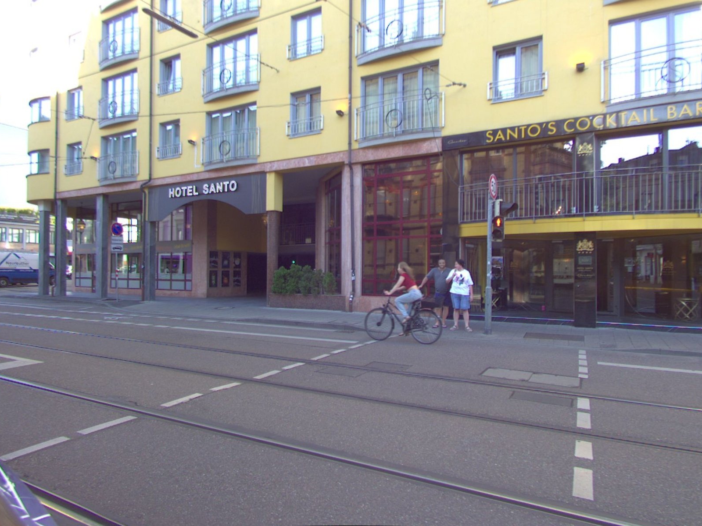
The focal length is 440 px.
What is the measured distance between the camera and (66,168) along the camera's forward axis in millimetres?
22388

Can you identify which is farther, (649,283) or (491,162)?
(649,283)

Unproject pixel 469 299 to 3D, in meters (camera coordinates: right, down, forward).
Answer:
(2.97, 0.88, 10.96)

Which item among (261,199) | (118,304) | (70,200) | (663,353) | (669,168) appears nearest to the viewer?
(663,353)

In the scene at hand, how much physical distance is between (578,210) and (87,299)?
21.6m

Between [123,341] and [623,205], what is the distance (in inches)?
463

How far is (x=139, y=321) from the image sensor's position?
13.3m

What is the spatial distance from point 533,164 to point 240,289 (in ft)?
53.8

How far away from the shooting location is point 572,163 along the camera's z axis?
38.6 ft

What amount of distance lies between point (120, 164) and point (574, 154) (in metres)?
18.8

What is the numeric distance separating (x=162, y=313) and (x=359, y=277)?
7.35 meters

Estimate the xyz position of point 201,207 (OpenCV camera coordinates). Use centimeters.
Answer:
(-741, -267, 2176)

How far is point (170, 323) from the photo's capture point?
12.8 meters

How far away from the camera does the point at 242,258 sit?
23.9 metres

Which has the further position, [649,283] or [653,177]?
[649,283]

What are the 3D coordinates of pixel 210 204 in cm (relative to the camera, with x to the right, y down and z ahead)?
(-698, -280, 2181)

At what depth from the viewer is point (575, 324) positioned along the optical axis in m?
11.3

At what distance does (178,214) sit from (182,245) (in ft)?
5.53

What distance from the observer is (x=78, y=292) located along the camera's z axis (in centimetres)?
2666

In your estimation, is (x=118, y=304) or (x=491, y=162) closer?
(x=491, y=162)

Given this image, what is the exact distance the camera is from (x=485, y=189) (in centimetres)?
1276

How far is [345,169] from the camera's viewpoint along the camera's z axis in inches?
576

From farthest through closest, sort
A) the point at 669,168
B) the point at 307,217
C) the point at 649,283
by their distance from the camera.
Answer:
the point at 307,217 > the point at 649,283 > the point at 669,168
